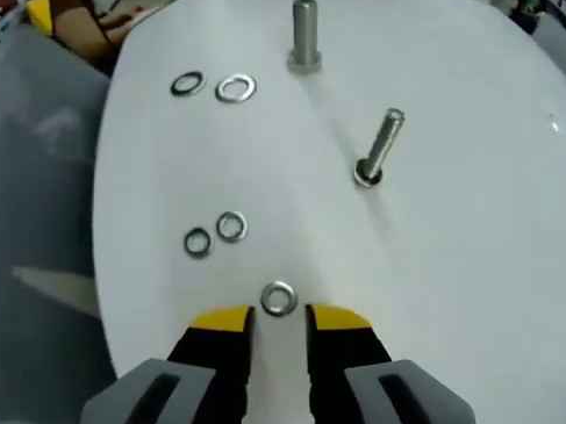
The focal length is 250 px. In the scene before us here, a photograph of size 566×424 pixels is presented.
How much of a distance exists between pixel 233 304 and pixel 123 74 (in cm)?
28.6

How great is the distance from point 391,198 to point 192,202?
5.05 inches

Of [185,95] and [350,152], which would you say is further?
[185,95]

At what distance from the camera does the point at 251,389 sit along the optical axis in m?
0.11

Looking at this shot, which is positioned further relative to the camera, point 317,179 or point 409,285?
point 317,179

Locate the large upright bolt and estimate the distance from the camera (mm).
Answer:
(303,33), 158 mm

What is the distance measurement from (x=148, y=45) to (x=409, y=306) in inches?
15.50

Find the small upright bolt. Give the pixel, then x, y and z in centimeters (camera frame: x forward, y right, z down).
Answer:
[378,146], at (11.9, 5.0, -3.3)

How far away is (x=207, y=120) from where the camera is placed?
0.583ft

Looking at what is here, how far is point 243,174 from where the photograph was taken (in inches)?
6.23

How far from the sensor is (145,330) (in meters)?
0.12

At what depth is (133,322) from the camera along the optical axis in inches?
4.90

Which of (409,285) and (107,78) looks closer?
(409,285)

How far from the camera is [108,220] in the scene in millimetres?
150

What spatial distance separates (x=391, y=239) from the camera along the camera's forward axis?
0.14 metres

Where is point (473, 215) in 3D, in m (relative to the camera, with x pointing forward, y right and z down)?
(0.140, 0.139, 0.005)

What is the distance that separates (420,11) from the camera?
0.874 ft

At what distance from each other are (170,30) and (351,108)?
11.11 inches

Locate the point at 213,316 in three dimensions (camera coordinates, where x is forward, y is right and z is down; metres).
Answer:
(0.090, -0.027, 0.042)
